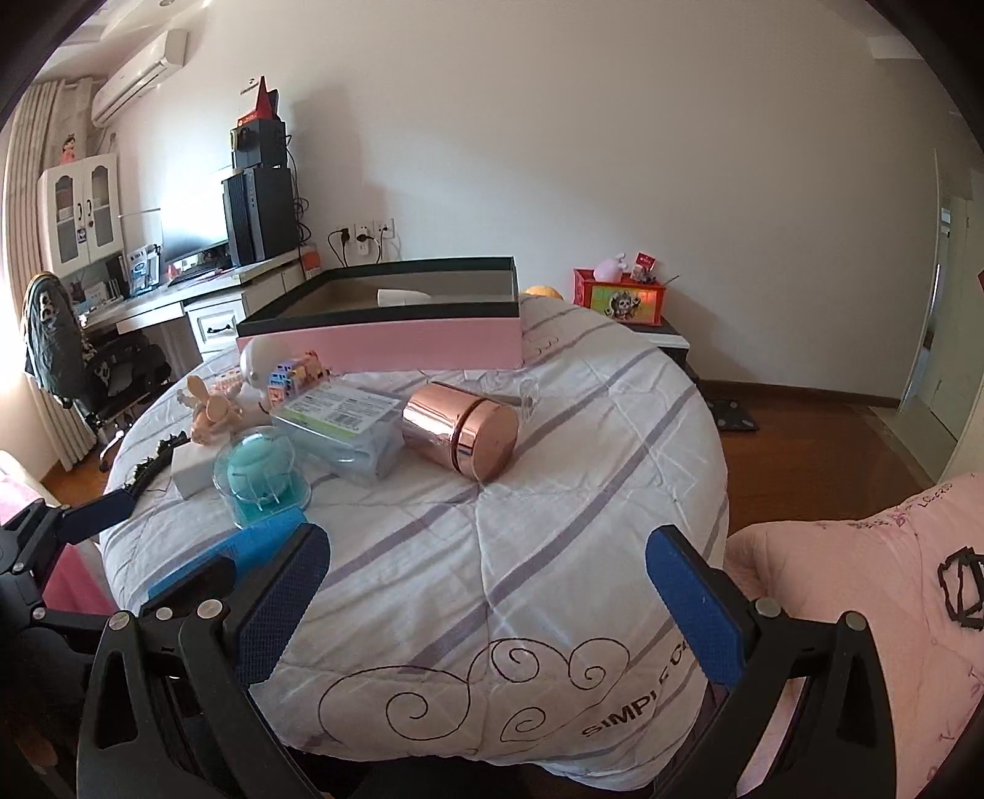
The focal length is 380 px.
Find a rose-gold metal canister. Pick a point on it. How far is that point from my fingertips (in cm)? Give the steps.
Where the fingertips would meet: pixel (488, 525), depth ≈ 12.9 cm
Rose-gold metal canister: pixel (466, 431), depth ≈ 19.1 cm
Forward = object depth - fingertip depth = 19.1 - 12.9 = 6.2 cm
Right of the fingertips ≈ -1.0 cm
Down from the fingertips ≈ -3.1 cm
Total distance = √(forward² + right² + down²) = √(6.2² + (-1.0)² + (-3.1)²) = 7.0 cm
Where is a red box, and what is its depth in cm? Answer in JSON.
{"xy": [637, 303], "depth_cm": 126.7}
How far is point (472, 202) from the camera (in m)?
1.296
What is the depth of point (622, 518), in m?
0.176
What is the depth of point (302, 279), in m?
1.331
